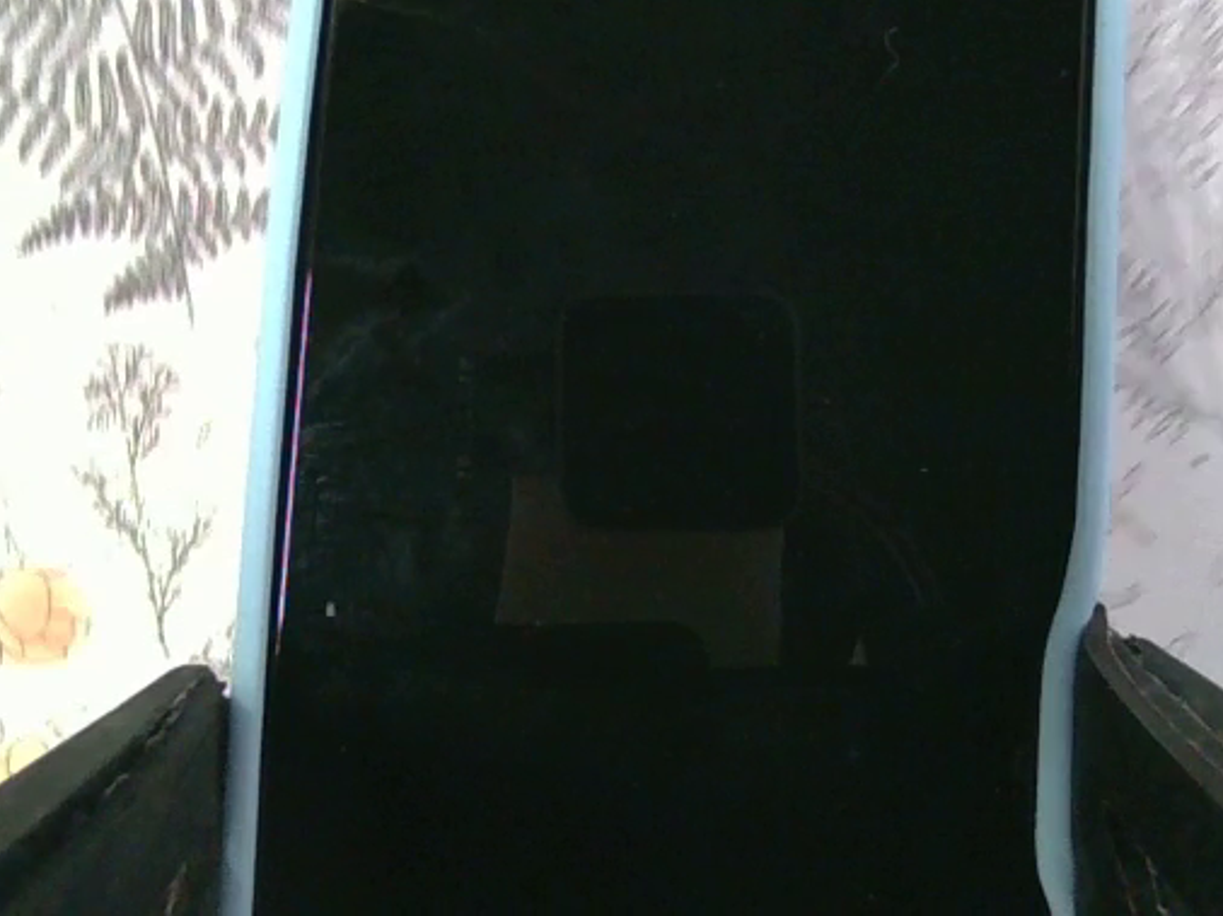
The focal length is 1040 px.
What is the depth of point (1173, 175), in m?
0.24
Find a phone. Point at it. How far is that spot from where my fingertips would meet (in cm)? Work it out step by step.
Where the fingertips would meet: at (653, 714), depth ~ 9.5 cm
Phone: at (682, 443), depth ~ 8.9 cm
Ahead = object depth - fingertip depth = 8.9 - 9.5 = -0.6 cm
Right of the fingertips ~ 0.2 cm
Down from the fingertips ~ -2.6 cm
Distance = sqrt(ahead**2 + right**2 + down**2) = sqrt((-0.6)**2 + 0.2**2 + (-2.6)**2) = 2.7 cm
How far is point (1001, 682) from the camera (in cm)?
8.9
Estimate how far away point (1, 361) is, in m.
0.19
